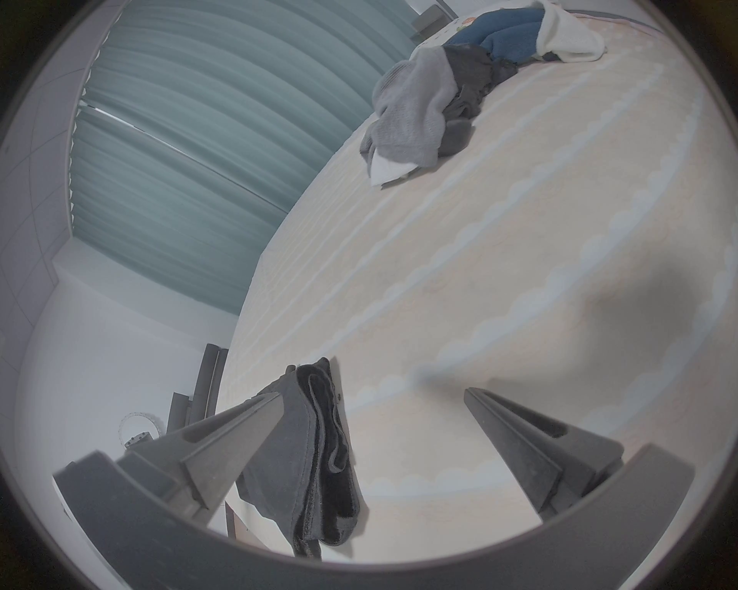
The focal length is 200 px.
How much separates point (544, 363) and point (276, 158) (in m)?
1.619

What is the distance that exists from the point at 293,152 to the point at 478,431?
159.4cm

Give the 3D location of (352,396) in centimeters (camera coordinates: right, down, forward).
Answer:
(-1.5, 9.4, 17.2)

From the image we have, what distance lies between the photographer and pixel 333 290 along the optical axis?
0.279m

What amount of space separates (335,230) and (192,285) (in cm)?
241.4

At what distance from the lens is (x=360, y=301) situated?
0.726 feet

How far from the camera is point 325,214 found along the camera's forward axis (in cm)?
47.4

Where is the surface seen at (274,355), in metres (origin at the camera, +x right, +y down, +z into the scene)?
(-0.182, 0.118, 0.358)

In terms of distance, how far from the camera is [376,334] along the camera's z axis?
7.18 inches

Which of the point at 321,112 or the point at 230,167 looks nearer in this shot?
the point at 321,112

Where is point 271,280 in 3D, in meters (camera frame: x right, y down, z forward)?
(-0.336, -0.049, 0.650)

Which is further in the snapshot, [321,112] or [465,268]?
[321,112]

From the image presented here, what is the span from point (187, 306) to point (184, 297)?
0.405 ft

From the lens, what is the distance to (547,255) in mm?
98

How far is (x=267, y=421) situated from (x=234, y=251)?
6.606 feet

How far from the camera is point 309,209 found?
68.6cm

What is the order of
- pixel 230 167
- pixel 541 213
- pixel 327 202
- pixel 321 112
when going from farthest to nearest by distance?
pixel 230 167 → pixel 321 112 → pixel 327 202 → pixel 541 213

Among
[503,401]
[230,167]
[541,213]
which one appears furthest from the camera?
[230,167]

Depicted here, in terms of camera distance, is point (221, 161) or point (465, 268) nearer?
point (465, 268)

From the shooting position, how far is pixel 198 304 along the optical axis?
196.0 cm

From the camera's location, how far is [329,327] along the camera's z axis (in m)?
0.247

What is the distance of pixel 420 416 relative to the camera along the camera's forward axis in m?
0.121

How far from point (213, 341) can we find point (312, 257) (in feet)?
7.711
